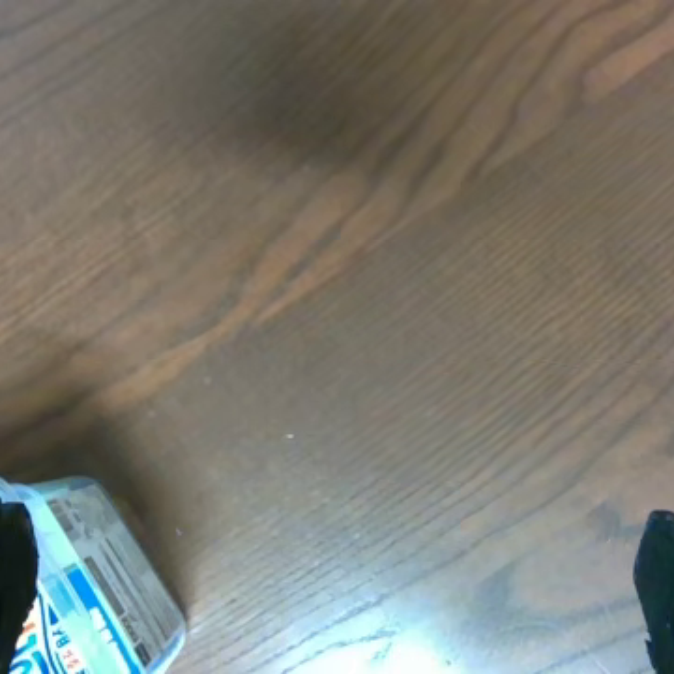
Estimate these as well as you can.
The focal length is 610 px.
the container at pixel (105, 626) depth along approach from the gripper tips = 4.8 in
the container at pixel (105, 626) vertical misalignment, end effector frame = Down by 6.4 in
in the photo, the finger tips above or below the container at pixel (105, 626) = Above
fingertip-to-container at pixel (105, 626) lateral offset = Left by 4.1 in
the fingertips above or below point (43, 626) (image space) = Above
